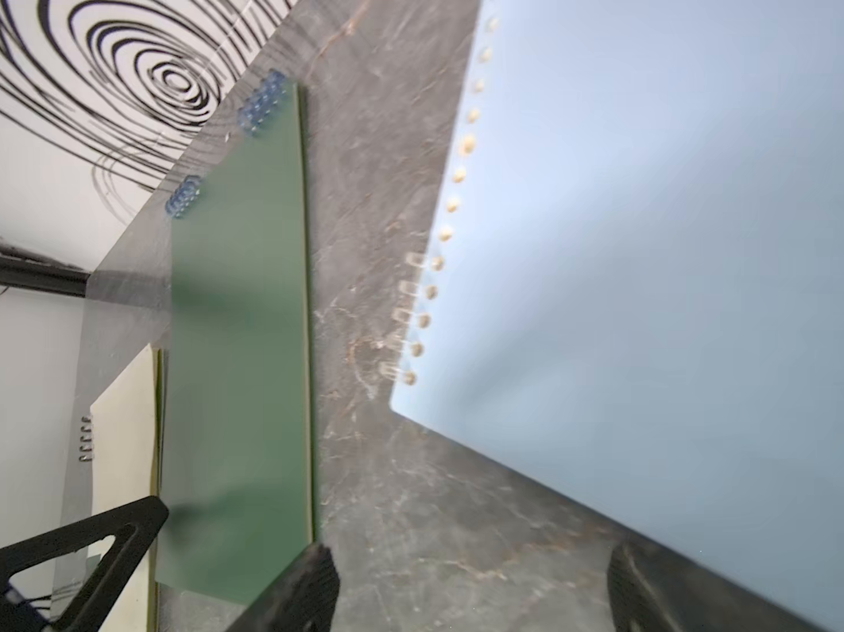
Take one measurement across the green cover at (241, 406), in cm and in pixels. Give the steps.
Real size ≈ 25.7 cm
Edge pixels: (233, 600), (254, 137)
Size in the image = √((254 − 233)² + (600 − 137)²) = 463 px
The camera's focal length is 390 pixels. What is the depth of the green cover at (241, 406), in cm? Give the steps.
Depth = focal length × real size ÷ size in the image = 390 × 25.7 ÷ 463 = 21.6 cm
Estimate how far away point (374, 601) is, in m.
0.146
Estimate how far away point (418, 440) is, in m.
0.142
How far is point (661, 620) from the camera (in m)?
0.071
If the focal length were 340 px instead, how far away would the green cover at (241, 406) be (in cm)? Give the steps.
Depth = focal length × real size ÷ size in the image = 340 × 25.7 ÷ 463 = 18.9 cm
